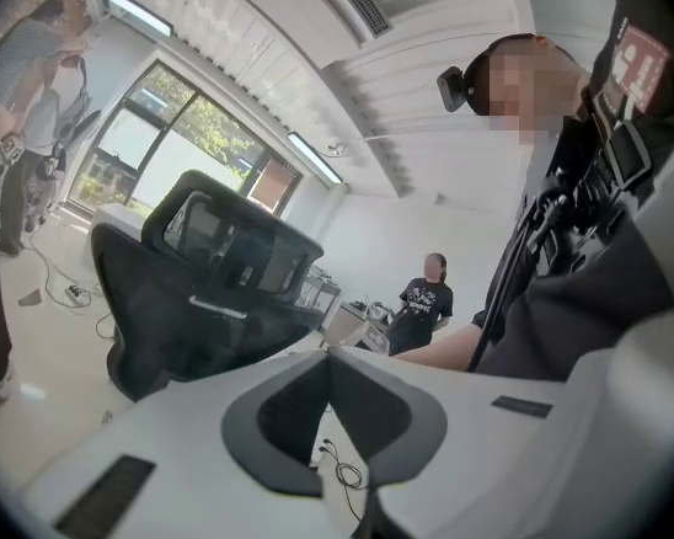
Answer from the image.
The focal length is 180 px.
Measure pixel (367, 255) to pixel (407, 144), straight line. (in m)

2.52 m

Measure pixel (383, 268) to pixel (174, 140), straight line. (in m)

5.38 m

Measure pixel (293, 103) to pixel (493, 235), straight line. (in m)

4.68 m

